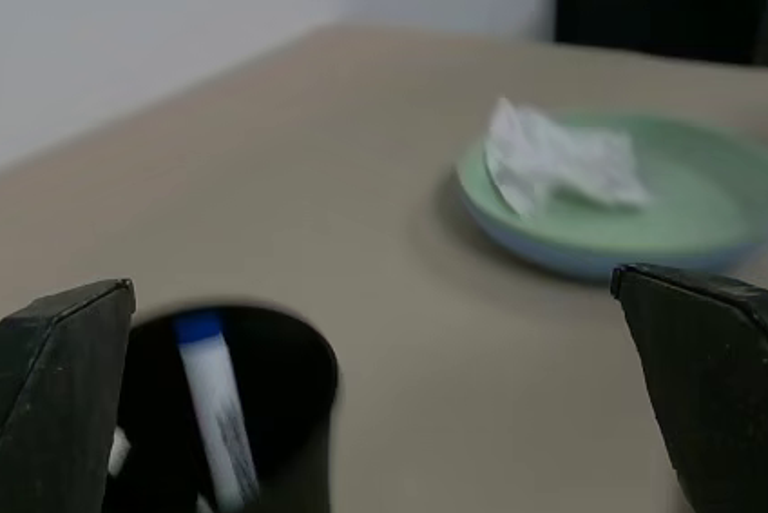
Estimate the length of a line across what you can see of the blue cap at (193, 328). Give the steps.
Physical size ≈ 1.3 cm
Opposite edges: (177, 332), (219, 322)
Size in the image = √((219 - 177)² + (332 - 322)²) = 43 px
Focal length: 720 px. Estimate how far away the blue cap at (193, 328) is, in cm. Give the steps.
Depth = focal length · physical size / size in the image = 720 · 1.3 / 43 = 21.8 cm
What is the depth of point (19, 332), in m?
0.077
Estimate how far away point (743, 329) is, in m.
0.076
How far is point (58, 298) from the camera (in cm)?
9.2
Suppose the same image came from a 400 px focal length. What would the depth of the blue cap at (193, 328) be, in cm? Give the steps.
Depth = focal length · physical size / size in the image = 400 · 1.3 / 43 = 12.1 cm
